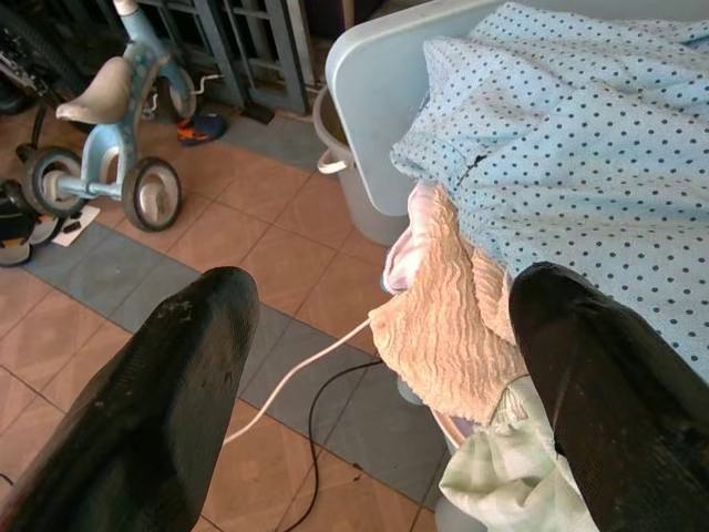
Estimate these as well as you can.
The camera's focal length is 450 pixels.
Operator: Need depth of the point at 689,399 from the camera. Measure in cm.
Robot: 5.7 centimeters.
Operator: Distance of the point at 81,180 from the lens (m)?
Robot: 1.051 meters.
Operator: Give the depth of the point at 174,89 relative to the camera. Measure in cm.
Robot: 117.8 centimeters.
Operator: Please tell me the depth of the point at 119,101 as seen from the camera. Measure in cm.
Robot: 100.8 centimeters.
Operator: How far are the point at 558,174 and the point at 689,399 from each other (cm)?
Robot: 19.6 centimeters.
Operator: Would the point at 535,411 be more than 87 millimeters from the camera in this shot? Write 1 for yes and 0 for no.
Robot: 1
